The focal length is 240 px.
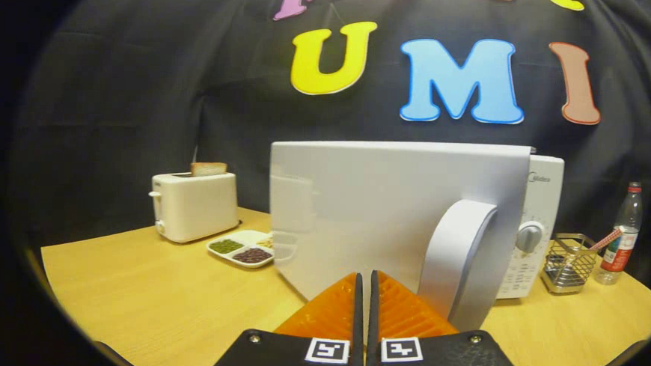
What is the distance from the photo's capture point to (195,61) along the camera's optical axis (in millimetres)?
834

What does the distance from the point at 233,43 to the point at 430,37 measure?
835 millimetres

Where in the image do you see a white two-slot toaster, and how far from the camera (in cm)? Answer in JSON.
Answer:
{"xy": [195, 205], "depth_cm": 51.2}

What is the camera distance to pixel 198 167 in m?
0.53

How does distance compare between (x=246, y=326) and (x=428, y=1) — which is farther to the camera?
(x=428, y=1)

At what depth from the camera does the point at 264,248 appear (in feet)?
1.60

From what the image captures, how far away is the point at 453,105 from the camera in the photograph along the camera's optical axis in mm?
536

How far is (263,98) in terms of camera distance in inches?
31.90

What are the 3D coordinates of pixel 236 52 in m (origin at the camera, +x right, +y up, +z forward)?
(-0.417, 0.627, 0.867)

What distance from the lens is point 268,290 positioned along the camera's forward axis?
339mm

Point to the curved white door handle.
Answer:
(458, 257)

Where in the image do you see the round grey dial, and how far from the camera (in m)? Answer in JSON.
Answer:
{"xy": [529, 236], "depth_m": 0.216}

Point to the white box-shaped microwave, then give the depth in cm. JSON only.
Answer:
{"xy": [547, 197], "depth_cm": 20.6}

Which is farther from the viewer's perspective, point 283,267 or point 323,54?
point 323,54

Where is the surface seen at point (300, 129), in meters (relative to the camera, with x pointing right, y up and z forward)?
(-0.083, 0.191, 0.757)

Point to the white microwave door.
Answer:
(379, 212)

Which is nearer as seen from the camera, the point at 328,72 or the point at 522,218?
the point at 522,218

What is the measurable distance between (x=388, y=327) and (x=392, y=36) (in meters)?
0.80

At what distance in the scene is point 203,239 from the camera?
0.53m

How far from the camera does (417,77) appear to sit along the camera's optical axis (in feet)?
1.89

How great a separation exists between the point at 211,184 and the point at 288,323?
534 mm

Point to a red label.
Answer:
(618,259)

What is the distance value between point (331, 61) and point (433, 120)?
400 mm
